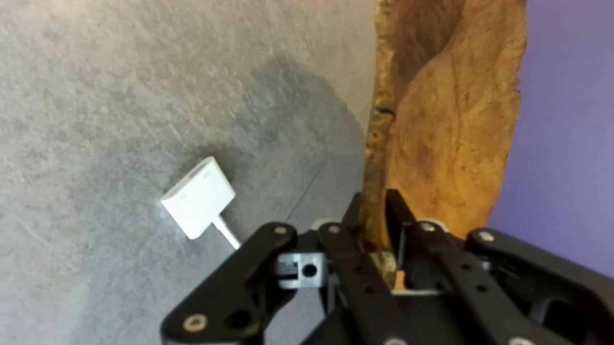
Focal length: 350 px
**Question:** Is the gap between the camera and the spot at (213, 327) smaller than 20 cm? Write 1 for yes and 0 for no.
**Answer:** 1

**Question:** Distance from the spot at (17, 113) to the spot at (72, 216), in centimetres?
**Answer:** Approx. 4.2 cm

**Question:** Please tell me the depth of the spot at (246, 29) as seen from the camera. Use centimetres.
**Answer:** Approx. 22.0 cm

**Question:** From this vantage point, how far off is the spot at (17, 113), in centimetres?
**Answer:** Approx. 12.4 cm

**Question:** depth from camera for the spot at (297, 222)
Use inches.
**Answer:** Approx. 10.1 in

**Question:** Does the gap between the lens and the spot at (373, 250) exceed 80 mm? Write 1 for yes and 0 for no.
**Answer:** 1

